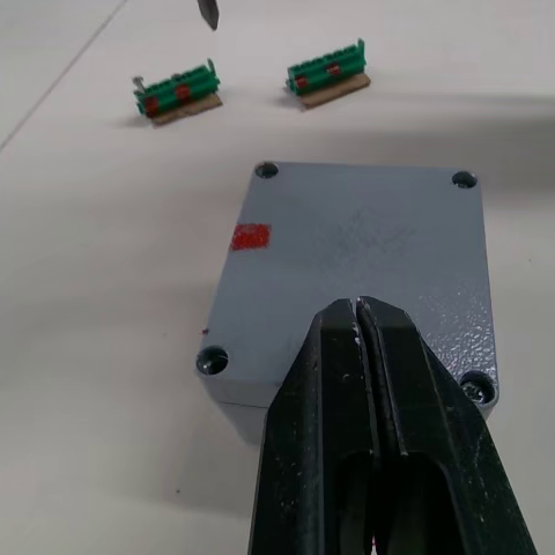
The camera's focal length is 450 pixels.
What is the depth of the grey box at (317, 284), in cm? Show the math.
Physical span ≈ 6.8 cm
Edges: (219, 284), (488, 286)
Span in the image = √((488 - 219)² + (286 - 284)²) = 269 px
Distance from the camera = focal length × physical span / span in the image = 450 × 6.8 / 269 = 11.4 cm
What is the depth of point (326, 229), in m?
0.128
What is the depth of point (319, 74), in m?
0.246
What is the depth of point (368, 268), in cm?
11.5
